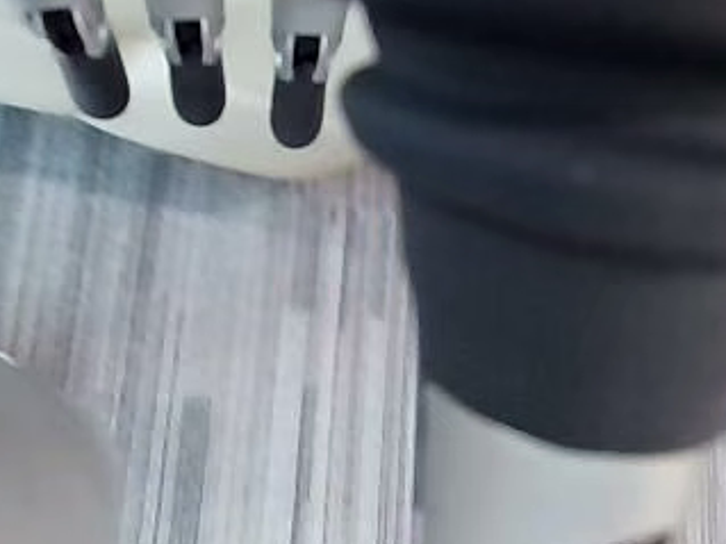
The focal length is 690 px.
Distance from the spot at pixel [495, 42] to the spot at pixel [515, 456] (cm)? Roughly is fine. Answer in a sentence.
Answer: I'd say 6 cm.
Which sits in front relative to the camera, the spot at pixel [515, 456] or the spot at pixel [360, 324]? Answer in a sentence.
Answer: The spot at pixel [515, 456] is the nearer one.
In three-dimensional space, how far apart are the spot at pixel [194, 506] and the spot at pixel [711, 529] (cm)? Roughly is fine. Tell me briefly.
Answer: About 78 cm, straight-line.
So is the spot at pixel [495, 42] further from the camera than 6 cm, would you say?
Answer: yes
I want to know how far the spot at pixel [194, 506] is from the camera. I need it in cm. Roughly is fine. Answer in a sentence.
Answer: I'd estimate 62 cm.
